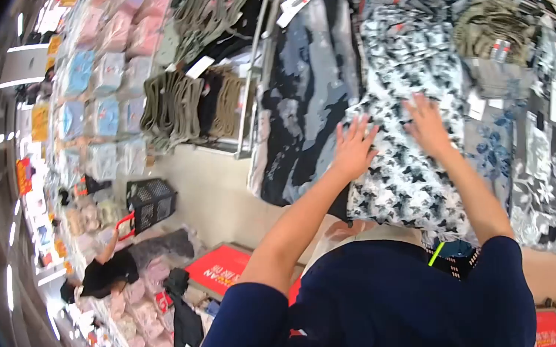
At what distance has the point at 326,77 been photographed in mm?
577

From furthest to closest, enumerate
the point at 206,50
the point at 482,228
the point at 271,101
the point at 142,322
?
the point at 142,322, the point at 206,50, the point at 271,101, the point at 482,228

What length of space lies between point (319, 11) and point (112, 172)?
7.367ft

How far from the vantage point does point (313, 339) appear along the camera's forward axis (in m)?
0.211

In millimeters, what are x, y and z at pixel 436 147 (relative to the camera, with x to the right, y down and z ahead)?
(349, -63, 419)

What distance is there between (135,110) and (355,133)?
6.914 ft

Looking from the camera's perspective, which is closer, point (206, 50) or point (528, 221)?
point (528, 221)

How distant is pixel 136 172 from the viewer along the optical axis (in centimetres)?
194.0

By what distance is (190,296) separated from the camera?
1.197 meters

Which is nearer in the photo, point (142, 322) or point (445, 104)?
point (445, 104)

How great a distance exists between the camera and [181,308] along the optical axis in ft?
3.911

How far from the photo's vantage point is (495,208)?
0.895 feet

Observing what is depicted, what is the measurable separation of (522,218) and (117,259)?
9.103 ft

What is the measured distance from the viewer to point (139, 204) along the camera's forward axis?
6.612 ft

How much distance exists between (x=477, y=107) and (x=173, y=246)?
2.409m

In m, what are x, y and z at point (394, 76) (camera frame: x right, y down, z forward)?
(0.302, -0.269, 0.519)

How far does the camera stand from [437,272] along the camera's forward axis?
0.894 ft

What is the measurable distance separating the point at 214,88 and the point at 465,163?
2.436 ft

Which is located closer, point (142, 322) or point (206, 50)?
point (206, 50)

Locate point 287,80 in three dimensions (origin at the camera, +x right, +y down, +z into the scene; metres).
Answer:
(0.020, -0.269, 0.624)

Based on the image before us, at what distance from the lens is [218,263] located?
1.709 metres

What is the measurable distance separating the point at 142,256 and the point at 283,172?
1.656m

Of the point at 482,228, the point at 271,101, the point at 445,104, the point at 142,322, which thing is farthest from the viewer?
the point at 142,322
